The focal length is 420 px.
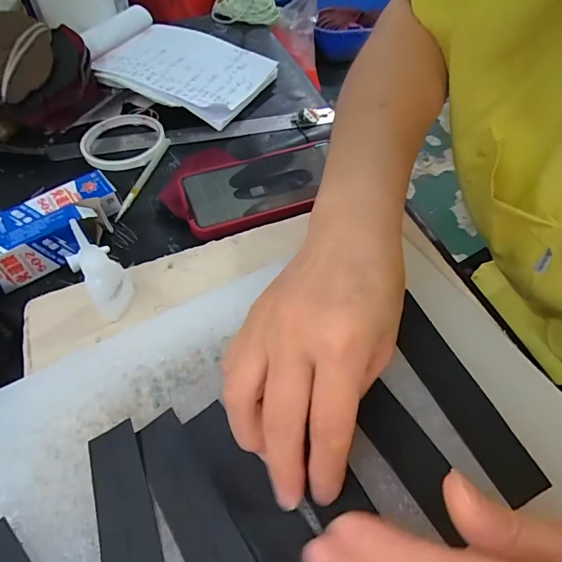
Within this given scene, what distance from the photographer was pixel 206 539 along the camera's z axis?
0.193 m

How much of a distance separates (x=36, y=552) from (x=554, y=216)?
0.328m

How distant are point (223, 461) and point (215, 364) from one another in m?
0.056

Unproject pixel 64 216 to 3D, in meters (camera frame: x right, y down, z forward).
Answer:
(-0.175, -0.053, 0.340)

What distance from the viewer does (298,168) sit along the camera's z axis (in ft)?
1.328

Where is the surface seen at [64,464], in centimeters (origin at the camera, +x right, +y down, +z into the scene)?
(-11.2, 9.5, 21.8)

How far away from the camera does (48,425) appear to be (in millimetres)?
231

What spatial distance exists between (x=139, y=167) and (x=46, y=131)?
5.10 inches

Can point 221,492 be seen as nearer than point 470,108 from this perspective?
Yes

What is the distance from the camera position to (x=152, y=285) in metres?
0.313

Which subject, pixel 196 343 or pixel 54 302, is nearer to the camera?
pixel 196 343

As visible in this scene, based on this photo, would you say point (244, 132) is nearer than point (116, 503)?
No

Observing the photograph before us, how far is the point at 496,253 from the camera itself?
32.1 centimetres

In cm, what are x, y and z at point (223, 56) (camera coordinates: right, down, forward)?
(-7.0, -27.6, 51.6)

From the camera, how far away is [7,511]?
0.205m

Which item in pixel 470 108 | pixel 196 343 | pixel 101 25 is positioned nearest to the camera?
pixel 196 343

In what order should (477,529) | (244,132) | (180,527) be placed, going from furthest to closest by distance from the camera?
(244,132) → (180,527) → (477,529)

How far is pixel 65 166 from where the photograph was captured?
0.449 m

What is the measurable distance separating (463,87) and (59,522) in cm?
35.3

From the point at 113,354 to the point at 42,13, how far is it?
52.5 centimetres

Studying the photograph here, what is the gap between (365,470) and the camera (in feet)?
0.692

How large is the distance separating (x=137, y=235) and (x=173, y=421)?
0.203 meters

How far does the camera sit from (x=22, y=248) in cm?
32.1
